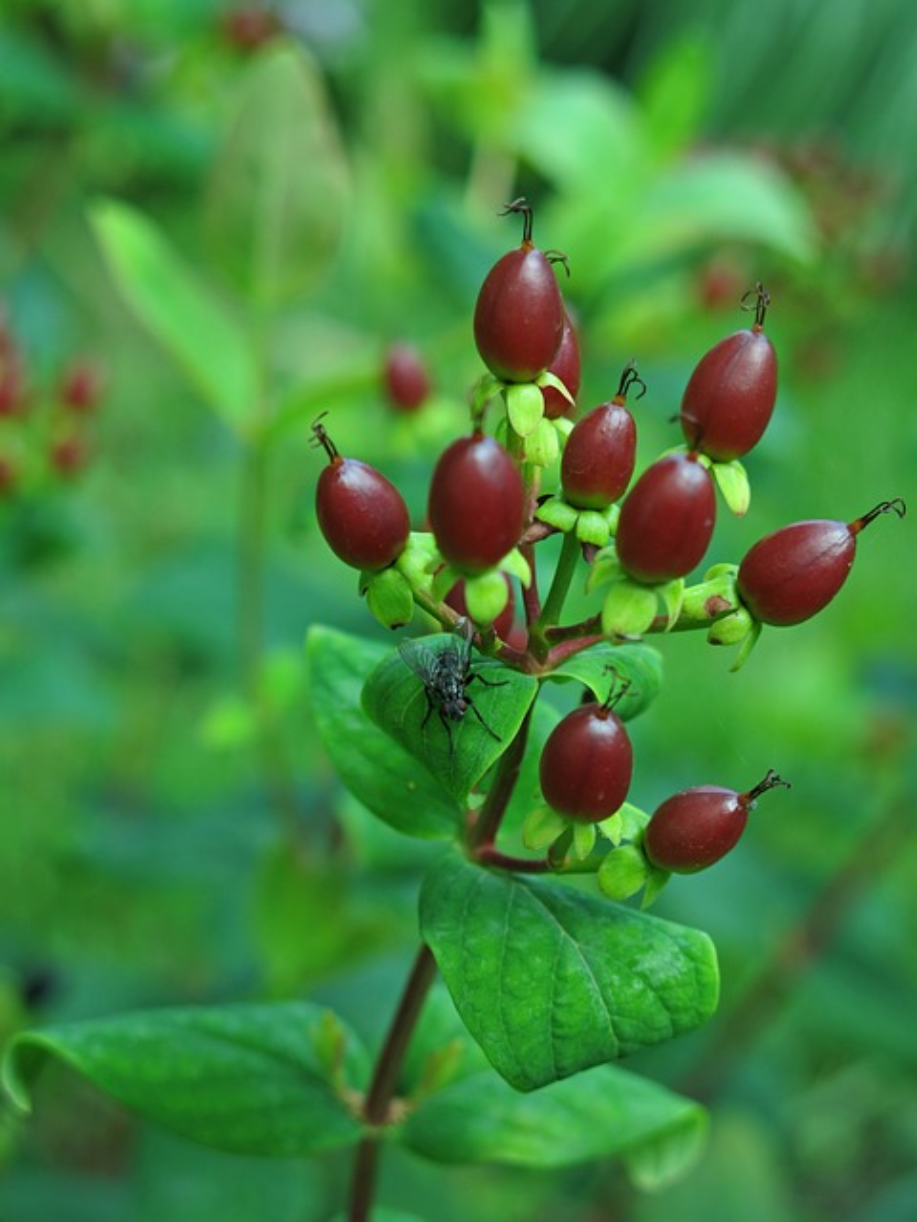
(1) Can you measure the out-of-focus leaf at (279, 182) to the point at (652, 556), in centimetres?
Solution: That's roughly 13.7 cm.
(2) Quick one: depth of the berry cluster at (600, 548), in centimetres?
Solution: Close to 16.9 cm.
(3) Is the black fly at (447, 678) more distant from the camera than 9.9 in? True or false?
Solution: false
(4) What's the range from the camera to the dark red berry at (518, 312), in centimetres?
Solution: Its depth is about 16.0 cm.
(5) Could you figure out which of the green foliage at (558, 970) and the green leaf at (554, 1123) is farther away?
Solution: I'd go with the green leaf.
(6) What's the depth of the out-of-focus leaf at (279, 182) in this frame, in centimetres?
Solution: Roughly 27.8 cm from the viewpoint.
